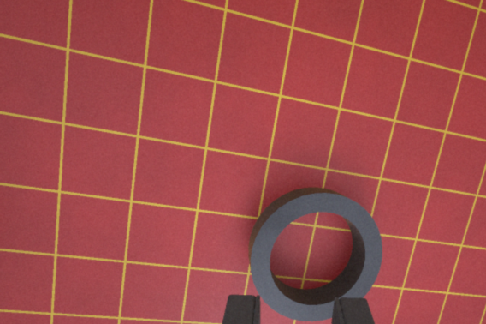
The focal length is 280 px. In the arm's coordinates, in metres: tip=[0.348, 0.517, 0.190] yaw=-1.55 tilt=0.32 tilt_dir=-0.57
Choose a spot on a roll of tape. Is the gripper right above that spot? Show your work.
Roll of tape: at (343, 284)
Spot straight below the gripper: (268, 236)
Offset right in the picture ≈ 0.062 m
Offset up in the picture ≈ -0.039 m
Picture right, in the arm's axes = (cos(yaw), sin(yaw)) = (cos(-1.55), sin(-1.55)) = (0.021, -1.000)
Picture up, in the arm's axes = (-sin(yaw), cos(yaw)) = (1.000, 0.021)
Move = offset right · picture right + offset up · picture up = 0.062 · (0.021, -1.000) + (-0.039) · (1.000, 0.021) = (-0.038, -0.063) m
New position = tip + move = (0.348, 0.517) + (-0.038, -0.063) = (0.310, 0.454) m
Distance to move = √((-0.038)² + (-0.063)²) = 0.074 m
Lined up (within 0.02 m)? 0.074 ≥ 0.02, so no
